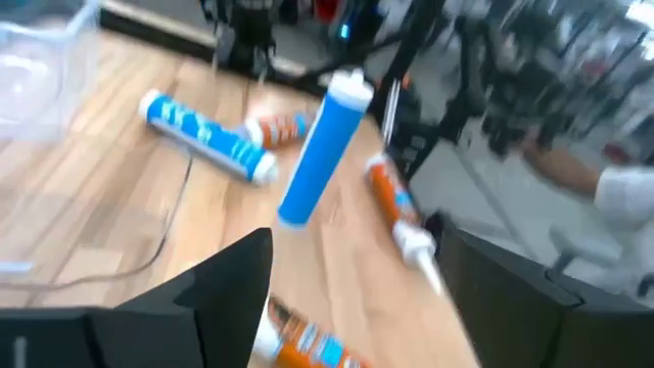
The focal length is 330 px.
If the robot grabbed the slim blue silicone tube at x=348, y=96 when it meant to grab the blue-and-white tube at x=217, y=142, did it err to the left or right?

right

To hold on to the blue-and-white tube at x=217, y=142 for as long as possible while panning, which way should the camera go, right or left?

left

